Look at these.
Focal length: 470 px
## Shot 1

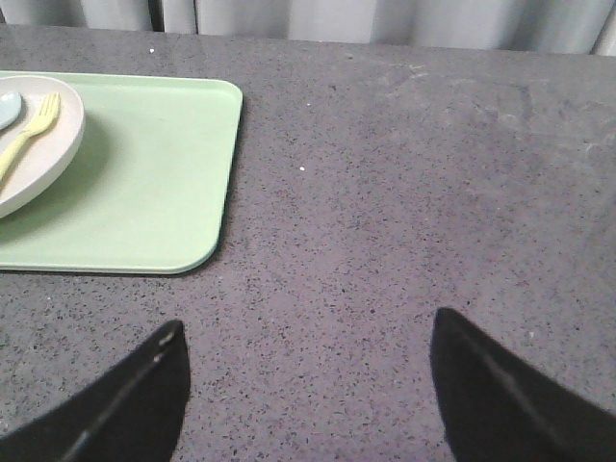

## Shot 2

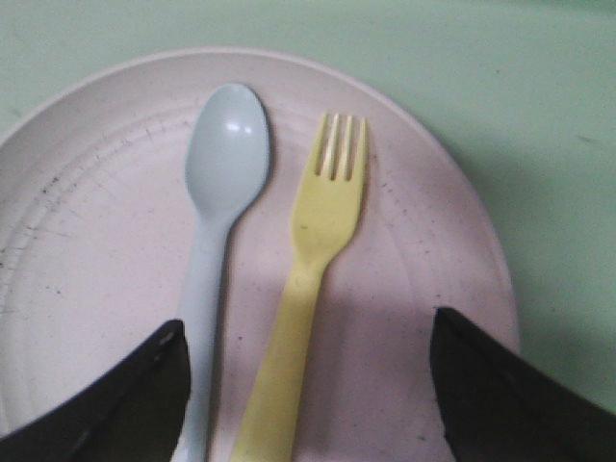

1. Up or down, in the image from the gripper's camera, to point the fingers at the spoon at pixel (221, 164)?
up
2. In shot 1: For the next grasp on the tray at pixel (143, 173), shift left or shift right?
left
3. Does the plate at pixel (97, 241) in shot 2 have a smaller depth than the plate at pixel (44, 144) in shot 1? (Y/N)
Y
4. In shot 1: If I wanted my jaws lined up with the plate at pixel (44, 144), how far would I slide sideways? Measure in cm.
left 25.6cm
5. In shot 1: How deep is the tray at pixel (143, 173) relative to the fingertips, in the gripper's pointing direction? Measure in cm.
approx. 32.7cm
